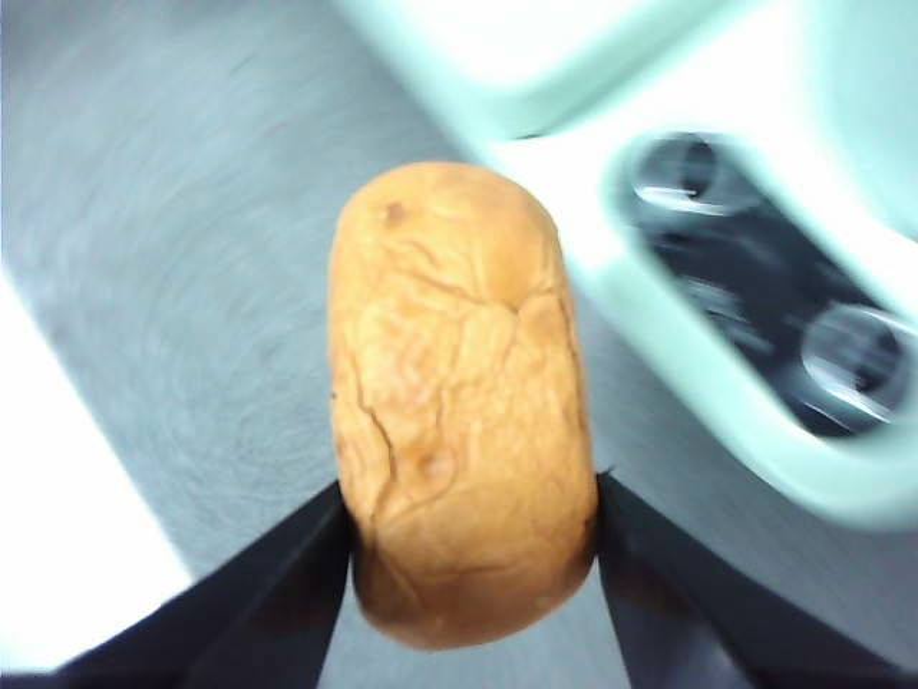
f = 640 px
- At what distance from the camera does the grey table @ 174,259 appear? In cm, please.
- about 31.6 cm
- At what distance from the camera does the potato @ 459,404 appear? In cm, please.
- about 9.9 cm
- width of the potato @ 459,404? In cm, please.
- about 4.1 cm
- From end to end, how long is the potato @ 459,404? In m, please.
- about 0.080 m
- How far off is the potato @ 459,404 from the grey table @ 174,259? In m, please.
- about 0.265 m
